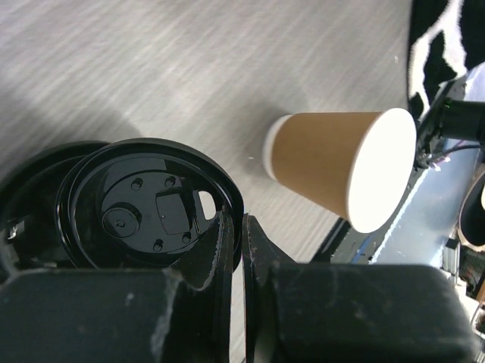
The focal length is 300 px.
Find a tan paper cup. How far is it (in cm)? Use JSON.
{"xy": [347, 160], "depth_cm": 18.0}
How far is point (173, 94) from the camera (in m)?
0.186
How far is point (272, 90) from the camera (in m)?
0.241
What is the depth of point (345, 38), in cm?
28.6
